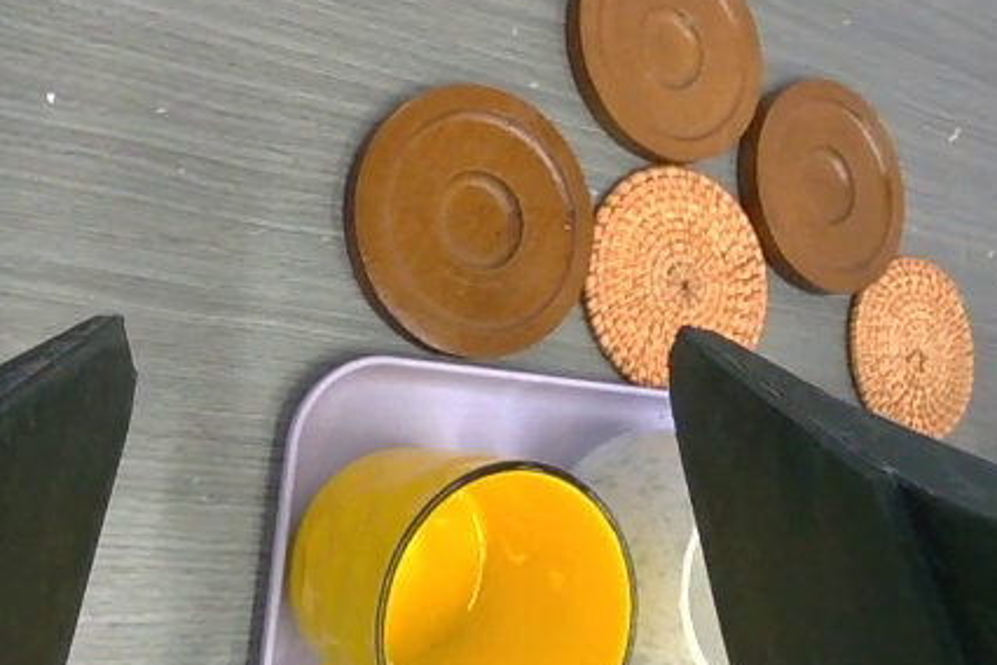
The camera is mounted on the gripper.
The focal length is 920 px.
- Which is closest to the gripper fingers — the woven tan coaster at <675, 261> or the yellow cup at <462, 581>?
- the yellow cup
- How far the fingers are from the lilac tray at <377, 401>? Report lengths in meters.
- approximately 0.195 meters
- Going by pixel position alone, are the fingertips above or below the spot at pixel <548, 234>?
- below
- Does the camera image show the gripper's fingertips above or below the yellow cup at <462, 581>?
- above
